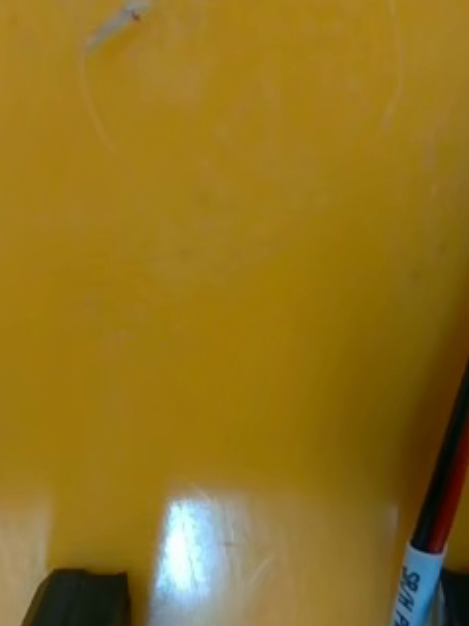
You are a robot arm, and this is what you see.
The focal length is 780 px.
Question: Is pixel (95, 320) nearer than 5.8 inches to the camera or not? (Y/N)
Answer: Y.

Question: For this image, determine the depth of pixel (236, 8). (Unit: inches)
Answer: I'd say 2.8 inches.

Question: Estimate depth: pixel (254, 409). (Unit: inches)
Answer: Its depth is about 3.6 inches.

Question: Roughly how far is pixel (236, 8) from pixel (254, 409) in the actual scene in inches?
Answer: Approximately 1.8 inches.

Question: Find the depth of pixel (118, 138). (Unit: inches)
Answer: 3.1 inches or so.

